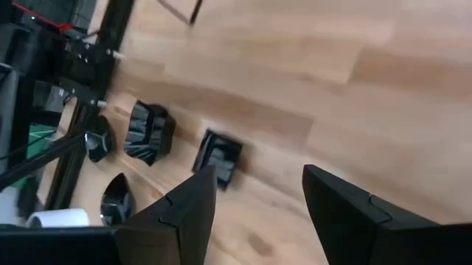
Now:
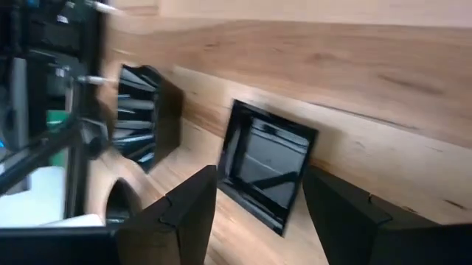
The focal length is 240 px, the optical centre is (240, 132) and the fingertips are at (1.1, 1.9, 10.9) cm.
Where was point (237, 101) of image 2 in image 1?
[208, 129]
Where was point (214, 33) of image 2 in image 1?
[200, 92]
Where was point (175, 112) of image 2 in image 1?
[170, 132]
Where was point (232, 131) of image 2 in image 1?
[205, 143]
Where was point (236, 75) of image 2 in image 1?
[208, 116]
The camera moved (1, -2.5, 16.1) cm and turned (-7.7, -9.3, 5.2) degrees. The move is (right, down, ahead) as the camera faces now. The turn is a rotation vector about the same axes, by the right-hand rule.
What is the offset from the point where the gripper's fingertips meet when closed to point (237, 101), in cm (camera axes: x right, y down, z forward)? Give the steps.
Same point in image 1: (208, 129)
Lens distortion: small
Corrected for the turn = (208, 129) rotated by (7.7, 9.3, -5.2) degrees = (245, 98)
Parallax in x = 245 − 237 = 8 px, too small to triangulate
Estimated depth ≈ 16.1 cm
Right of the camera = (x − centre x) × depth / focal length = (237 − 240) × 16.1 / 240 = -0.2 cm
Down from the camera = (y − centre y) × depth / focal length = (101 − 132) × 16.1 / 240 = -2.1 cm
Offset = (right, down, depth) − fingertips = (-0.2, -2.1, 16.1) − (1.1, 1.9, 10.9) = (-1.3, -4.0, 5.2) cm
If I closed now, would that point be between the fingertips? no
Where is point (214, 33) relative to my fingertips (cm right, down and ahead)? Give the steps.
Same point in image 1: (200, 92)
Lens distortion: small
Corrected for the turn = (200, 92) rotated by (7.7, 9.3, -5.2) degrees = (234, 61)
Parallax in y = 61 − 33 = 28 px
Pixels from centre = 61 − 132 = -71 px
Depth = (focal length × move down − pixels from centre × move ahead) / parallax = (240 × (-2.5) − (-71) × 16.1) / 28 = (-600 − (-1143.1)) / 28 = 543.1 / 28 = 19.4 cm
Right of the camera = (x − centre x) × depth / focal length = (214 − 240) × 19.4 / 240 = -2.1 cm
Down from the camera = (y − centre y) × depth / focal length = (33 − 132) × 19.4 / 240 = -8.0 cm
Offset = (right, down, depth) − fingertips = (-2.1, -8.0, 19.4) − (1.1, 1.9, 10.9) = (-3.2, -9.9, 8.5) cm
If I closed now, would that point be between the fingertips? no
